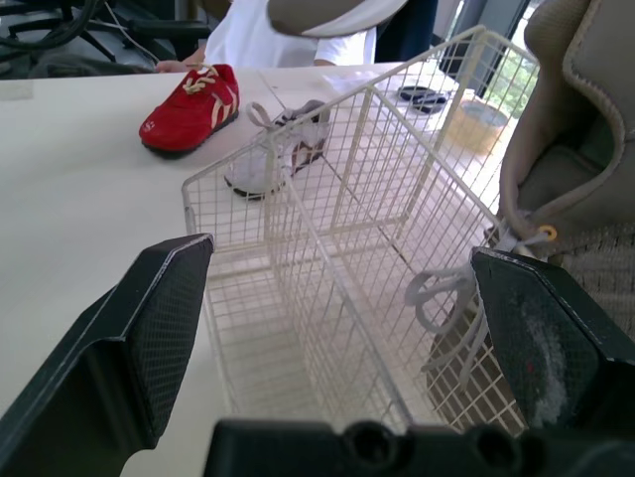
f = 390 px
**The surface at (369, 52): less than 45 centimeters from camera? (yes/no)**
no

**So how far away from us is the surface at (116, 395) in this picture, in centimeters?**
6.1 centimeters

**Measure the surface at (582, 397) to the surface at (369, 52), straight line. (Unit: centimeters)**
96.9 centimeters

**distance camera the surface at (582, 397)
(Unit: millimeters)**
62 millimeters

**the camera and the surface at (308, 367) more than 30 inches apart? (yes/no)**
no

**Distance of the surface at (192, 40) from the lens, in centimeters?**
87.6 centimeters

